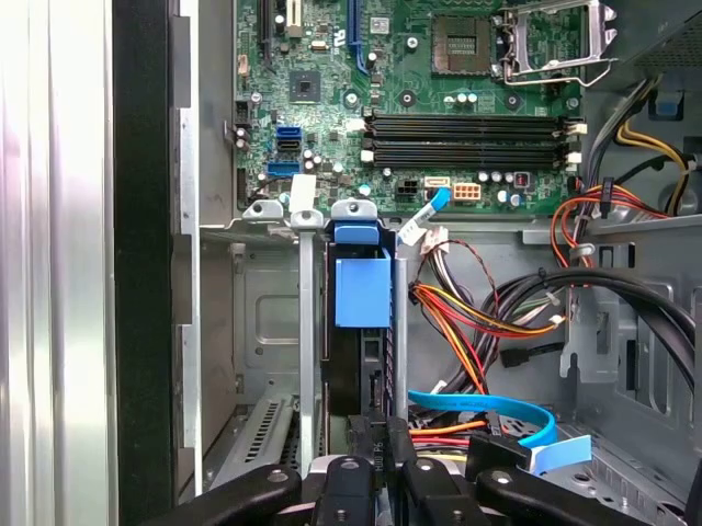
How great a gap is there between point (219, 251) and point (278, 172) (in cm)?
6.9

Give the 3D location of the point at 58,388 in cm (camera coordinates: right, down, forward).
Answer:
(-21.9, 9.0, 32.2)

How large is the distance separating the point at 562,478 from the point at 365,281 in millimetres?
170

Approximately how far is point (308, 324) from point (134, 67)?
0.361ft

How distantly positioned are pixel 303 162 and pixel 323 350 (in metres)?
0.17

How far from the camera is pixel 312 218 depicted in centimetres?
16.6

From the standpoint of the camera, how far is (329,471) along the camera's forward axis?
0.357ft

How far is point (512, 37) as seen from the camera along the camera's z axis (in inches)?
11.99

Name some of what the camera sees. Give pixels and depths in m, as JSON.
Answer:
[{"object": "disk", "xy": [362, 289], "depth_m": 0.167}]

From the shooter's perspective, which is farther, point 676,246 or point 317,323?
point 676,246

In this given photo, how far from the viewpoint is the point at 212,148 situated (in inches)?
10.21

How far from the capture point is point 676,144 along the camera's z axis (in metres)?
0.32

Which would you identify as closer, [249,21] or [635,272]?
[635,272]

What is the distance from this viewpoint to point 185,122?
154 millimetres

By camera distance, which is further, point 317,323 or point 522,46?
point 522,46

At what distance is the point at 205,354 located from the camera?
0.25 meters

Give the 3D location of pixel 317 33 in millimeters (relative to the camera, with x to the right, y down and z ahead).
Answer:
(-24, -166, 304)

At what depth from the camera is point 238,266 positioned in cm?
32.1
